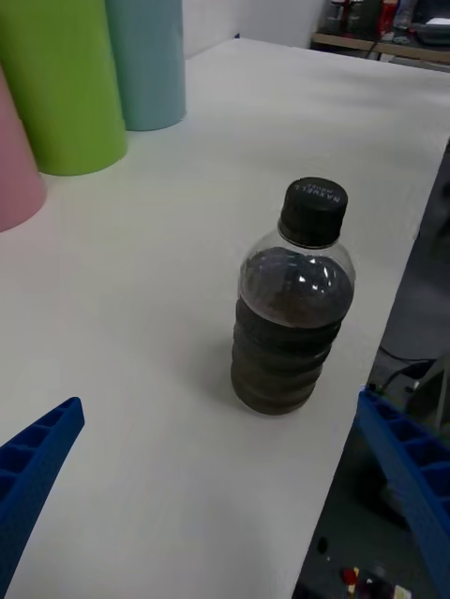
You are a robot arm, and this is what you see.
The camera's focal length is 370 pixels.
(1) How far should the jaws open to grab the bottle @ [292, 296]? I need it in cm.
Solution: It's about 6.5 cm across.
